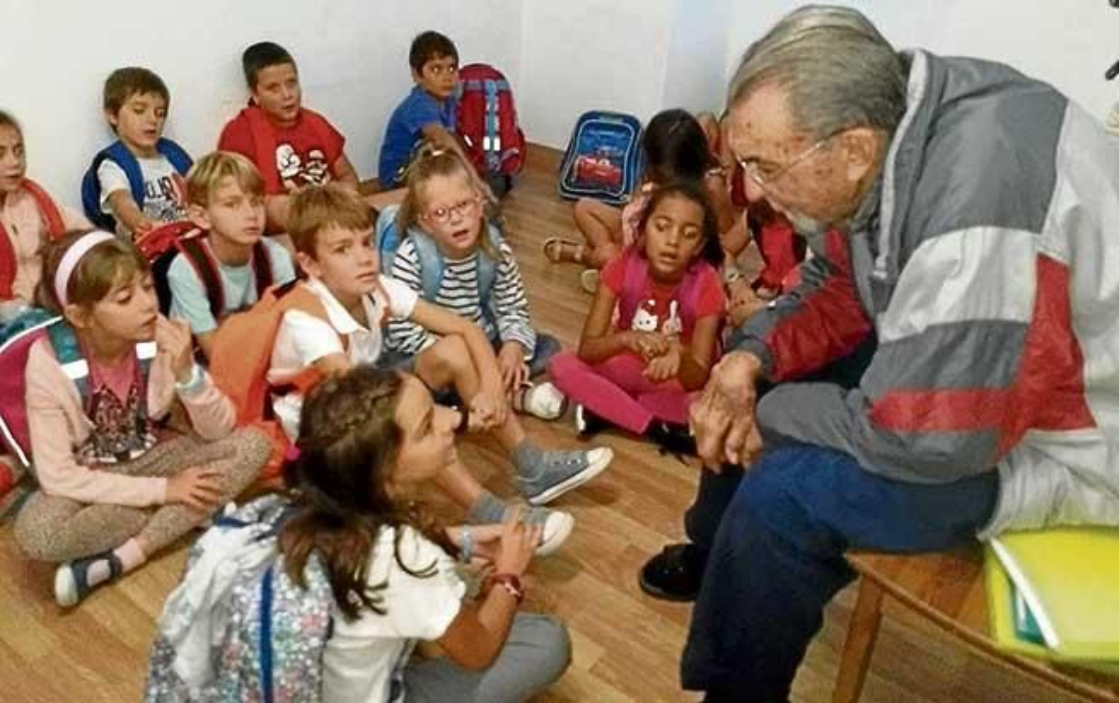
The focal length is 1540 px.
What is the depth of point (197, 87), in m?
3.708
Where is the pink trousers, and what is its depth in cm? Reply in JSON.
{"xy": [620, 391], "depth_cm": 309.3}
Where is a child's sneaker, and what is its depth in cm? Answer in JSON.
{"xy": [556, 471], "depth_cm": 285.5}
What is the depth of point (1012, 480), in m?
2.094
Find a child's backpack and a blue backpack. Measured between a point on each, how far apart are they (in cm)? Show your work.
Child's backpack: at (255, 360), depth ≈ 282.0 cm
Blue backpack: at (434, 256), depth ≈ 308.6 cm
Difference in the image plane ≈ 36.9 cm
Depth difference = 308.6 - 282.0 = 26.6 cm
Distance = sqrt(difference in the image plane^2 + depth difference^2) = sqrt(36.9^2 + 26.6^2) = 45.5 cm
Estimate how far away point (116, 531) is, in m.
2.634
